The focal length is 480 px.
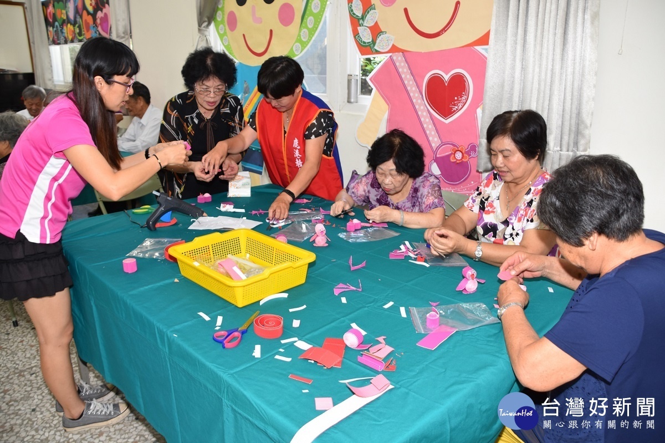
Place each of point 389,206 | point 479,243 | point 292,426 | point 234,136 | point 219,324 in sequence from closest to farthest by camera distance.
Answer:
point 292,426, point 219,324, point 479,243, point 389,206, point 234,136

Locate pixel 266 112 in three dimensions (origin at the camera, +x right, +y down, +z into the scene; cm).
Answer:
(-41, -68, 297)

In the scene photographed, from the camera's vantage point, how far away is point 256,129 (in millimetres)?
3059

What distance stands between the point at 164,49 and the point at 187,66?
3526mm

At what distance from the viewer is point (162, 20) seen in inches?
229

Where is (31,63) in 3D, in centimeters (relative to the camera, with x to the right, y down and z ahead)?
(-543, -285, 866)

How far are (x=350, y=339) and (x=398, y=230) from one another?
1.08 metres

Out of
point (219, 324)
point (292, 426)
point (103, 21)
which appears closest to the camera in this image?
point (292, 426)

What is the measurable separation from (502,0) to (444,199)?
50.1 inches

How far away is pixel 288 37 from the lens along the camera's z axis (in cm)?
437

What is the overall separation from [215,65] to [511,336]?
2264mm

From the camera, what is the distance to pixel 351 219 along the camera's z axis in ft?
8.01

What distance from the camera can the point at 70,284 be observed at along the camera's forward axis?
1917 mm

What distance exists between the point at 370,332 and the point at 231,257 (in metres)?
0.72

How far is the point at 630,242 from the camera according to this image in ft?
3.76

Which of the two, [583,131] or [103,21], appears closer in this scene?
[583,131]

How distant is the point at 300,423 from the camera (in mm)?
1004

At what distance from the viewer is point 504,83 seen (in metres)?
2.87

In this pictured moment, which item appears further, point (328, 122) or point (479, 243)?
point (328, 122)

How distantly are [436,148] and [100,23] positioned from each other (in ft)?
19.3

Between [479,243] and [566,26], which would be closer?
[479,243]

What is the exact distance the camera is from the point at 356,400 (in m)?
1.07

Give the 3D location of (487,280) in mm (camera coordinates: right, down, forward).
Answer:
(561, 214, 1731)
